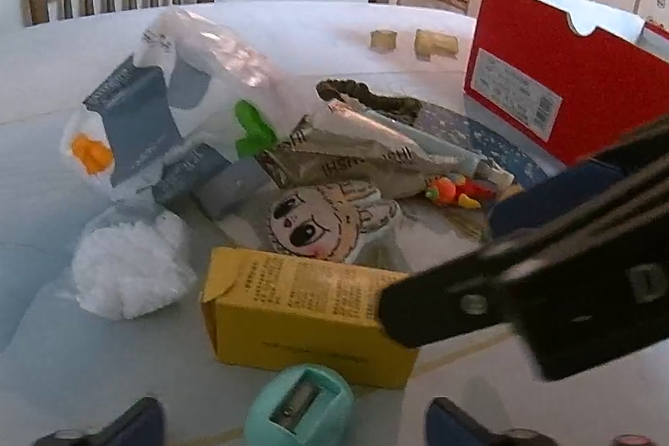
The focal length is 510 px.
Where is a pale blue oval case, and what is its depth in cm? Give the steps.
Pixel: (298, 419)
Opposite edges: (254, 401), (342, 441)
Apparent size = √((342 - 254)² + (441 - 401)²) = 97 px
Real size ≈ 3.0 cm
Distance = focal length · real size / apparent size = 510 · 3.0 / 97 = 15.8 cm
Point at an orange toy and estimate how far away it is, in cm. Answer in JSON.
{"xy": [95, 155], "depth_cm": 23.4}
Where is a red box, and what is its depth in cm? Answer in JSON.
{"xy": [573, 71], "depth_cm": 31.3}
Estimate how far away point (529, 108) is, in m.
0.365
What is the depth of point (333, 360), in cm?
17.6
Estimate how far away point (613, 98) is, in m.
0.288
